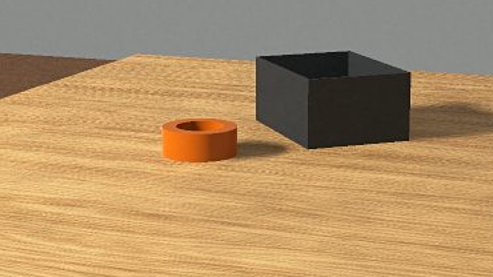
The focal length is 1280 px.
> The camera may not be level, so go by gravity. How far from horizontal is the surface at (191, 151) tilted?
90°
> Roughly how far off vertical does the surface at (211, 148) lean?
0°
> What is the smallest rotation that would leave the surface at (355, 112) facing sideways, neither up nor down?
0°
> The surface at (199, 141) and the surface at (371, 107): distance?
12.8 cm
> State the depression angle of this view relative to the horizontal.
13°
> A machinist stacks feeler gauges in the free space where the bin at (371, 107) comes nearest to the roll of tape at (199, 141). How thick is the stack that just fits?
4.7 cm
